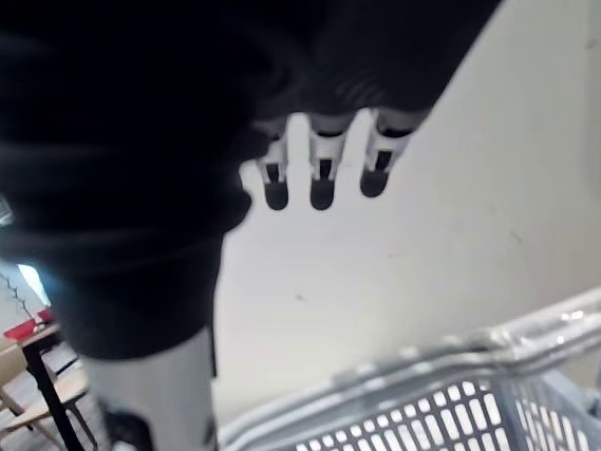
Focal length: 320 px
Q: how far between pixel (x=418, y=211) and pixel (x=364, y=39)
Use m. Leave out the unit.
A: 0.429
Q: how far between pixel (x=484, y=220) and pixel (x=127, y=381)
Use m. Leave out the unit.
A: 0.487
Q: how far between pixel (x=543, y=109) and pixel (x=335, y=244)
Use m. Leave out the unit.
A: 0.304
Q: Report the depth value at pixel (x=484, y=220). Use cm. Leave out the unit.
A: 45.4
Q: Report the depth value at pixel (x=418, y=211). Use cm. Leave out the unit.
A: 46.6
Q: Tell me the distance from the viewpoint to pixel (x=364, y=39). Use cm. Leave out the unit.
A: 6.6
